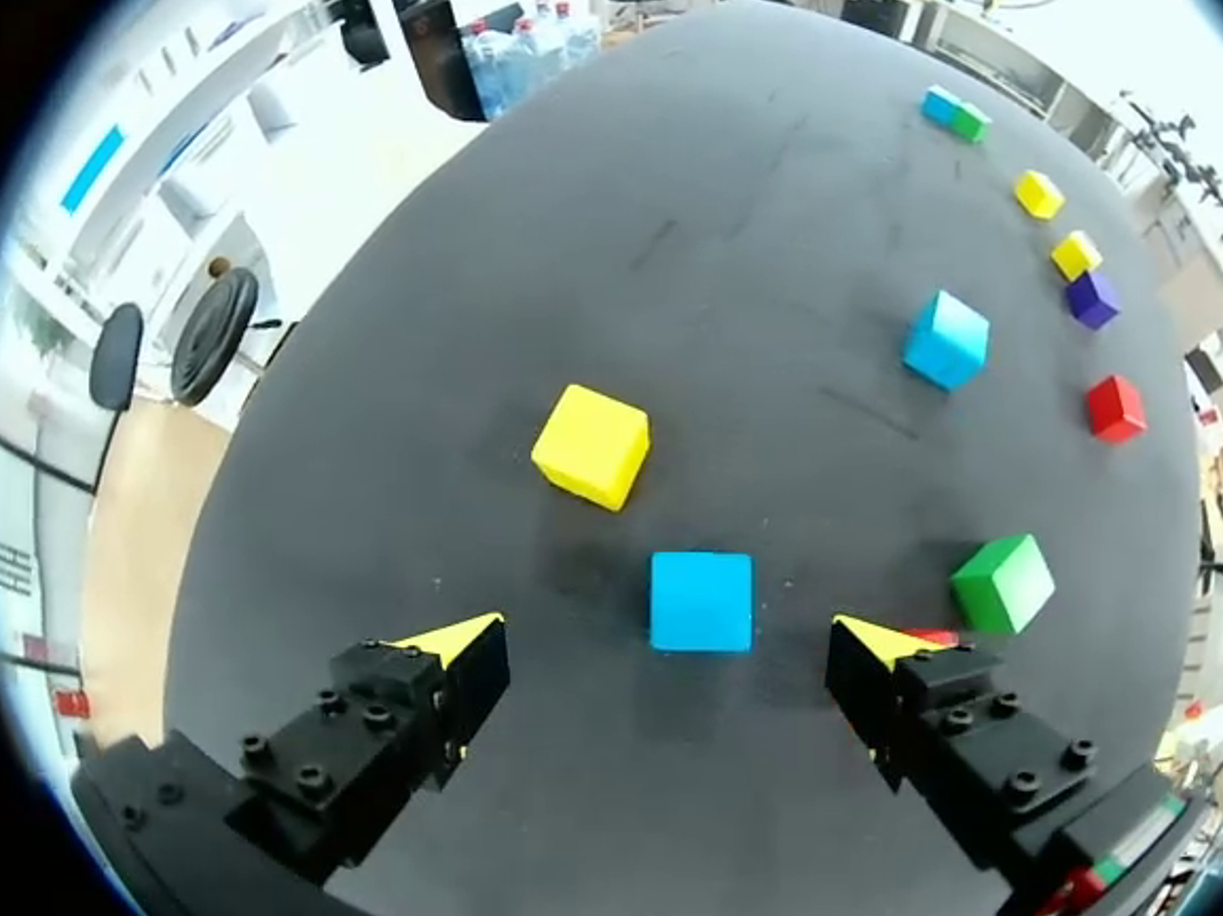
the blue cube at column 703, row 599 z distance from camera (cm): 12.9
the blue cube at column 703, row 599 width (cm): 3.1
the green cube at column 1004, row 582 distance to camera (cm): 12.8
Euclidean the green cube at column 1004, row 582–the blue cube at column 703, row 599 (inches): 4.6
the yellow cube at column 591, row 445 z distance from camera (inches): 5.6
